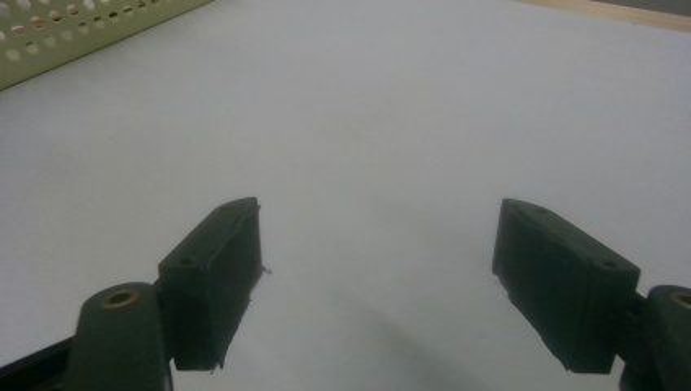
Q1. depth of the surface at (52, 230)
Report lengths in inches.
A1. 8in

Q2. Depth of the surface at (193, 103) minus depth of the surface at (48, 342)? Report lengths in inches.
A2. 5in

Q3. distance from camera to the surface at (541, 157)? Report lengths in inches.
A3. 8in

Q4. Distance, the surface at (48, 342) to the surface at (31, 72)? Report lengths in inches.
A4. 11in

Q5. What distance is the surface at (31, 72) from the camera at? Report lengths in inches.
A5. 12in

